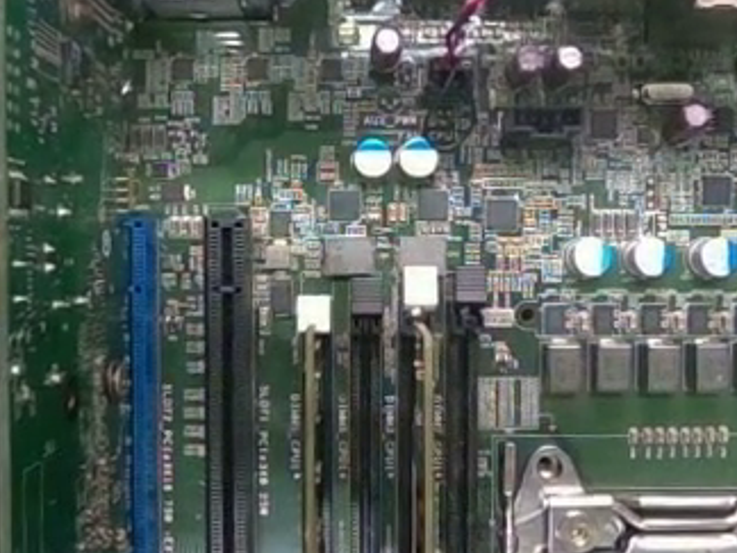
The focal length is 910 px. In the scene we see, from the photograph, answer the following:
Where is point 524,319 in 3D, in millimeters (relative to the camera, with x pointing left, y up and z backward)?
(-33, -9, -192)

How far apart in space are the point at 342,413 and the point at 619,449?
0.197 feet

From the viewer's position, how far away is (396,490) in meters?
0.19

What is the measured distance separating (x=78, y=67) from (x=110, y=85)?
0.062 feet

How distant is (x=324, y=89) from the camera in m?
0.19

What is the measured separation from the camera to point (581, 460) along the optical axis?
19.3 centimetres

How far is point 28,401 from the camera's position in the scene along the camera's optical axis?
0.420ft

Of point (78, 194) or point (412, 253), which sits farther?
point (412, 253)

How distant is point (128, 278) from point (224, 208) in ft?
0.08

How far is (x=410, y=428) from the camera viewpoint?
189 millimetres

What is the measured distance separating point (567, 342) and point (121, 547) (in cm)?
9.8

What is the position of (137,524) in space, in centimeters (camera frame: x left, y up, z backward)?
(4.7, -5.1, -18.4)

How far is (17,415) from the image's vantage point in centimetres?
12.5

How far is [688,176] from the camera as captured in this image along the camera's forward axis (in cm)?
19.2

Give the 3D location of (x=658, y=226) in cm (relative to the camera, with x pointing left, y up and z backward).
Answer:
(-6.2, 1.1, -19.2)

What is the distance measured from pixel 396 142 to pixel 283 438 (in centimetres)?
6.7

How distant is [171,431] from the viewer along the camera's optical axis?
0.631 ft

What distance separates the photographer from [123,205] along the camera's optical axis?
17.8 centimetres

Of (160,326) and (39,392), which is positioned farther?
(160,326)

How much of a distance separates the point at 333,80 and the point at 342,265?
4.0 cm
